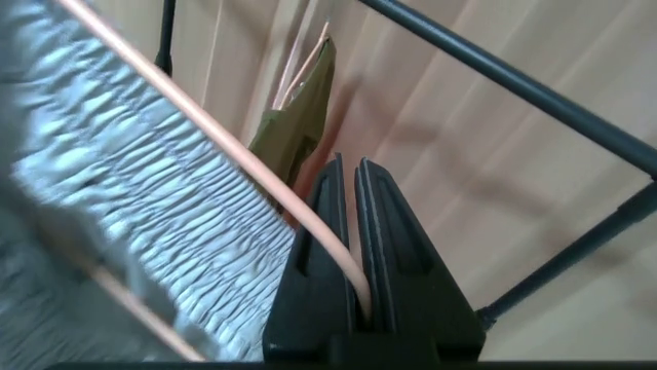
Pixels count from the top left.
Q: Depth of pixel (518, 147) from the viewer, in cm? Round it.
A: The depth is 56 centimeters.
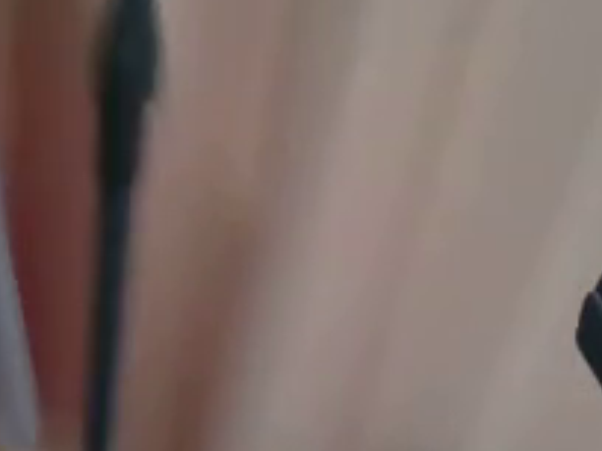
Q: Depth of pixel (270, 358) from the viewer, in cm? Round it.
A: The depth is 89 centimeters.
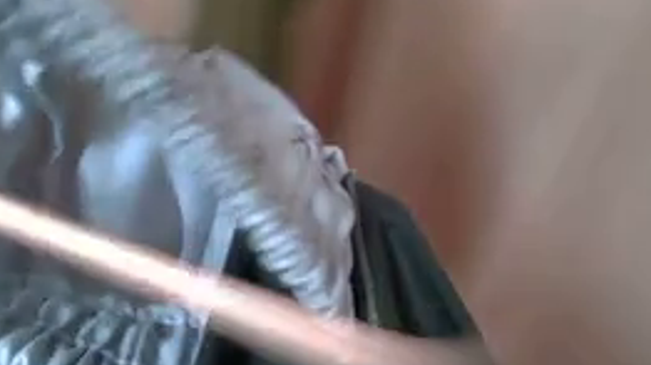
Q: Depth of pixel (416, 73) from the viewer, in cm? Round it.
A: The depth is 74 centimeters.
